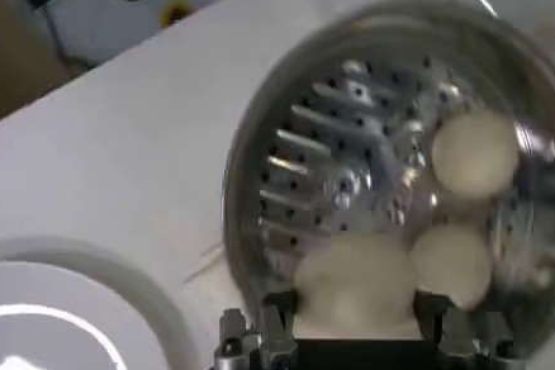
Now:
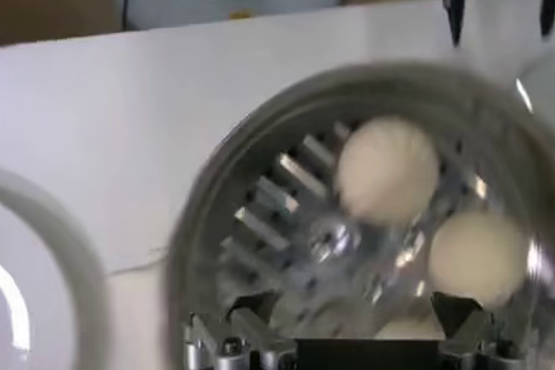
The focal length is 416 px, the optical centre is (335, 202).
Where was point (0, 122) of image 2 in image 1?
[20, 200]
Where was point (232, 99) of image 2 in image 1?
[208, 99]
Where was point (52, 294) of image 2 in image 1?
[132, 323]
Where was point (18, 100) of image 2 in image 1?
[26, 175]
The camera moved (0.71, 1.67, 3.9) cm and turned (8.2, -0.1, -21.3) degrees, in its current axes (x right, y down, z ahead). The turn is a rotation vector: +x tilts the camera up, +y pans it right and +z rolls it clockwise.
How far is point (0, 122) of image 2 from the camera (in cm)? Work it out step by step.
Match in image 1: (20, 200)
Lens distortion: small
With the camera's turn undone = (20, 200) rotated by (-8.2, 0.1, 21.3) degrees = (36, 145)
Shift in x = 36 − 0 = 36 px
Pixels from centre = 36 − 335 = -299 px
Depth = (focal length × move right − pixels from centre × move ahead) / shift = (416 × 0.71 − (-299) × 3.9) / 36 = (295.36 − (-1166.1)) / 36 = 1461.46 / 36 = 40.6 cm
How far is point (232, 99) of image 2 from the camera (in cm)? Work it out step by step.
Match in image 1: (208, 99)
Lens distortion: small
With the camera's turn undone = (208, 99) rotated by (-8.2, 0.1, 21.3) degrees = (247, 122)
Shift in y = 122 − 99 = 23 px
Pixels from centre = 122 − 202 = -80 px
Depth = (focal length × move down − pixels from centre × move ahead) / shift = (416 × 1.67 − (-80) × 3.9) / 23 = (694.72 − (-312)) / 23 = 1006.72 / 23 = 43.8 cm
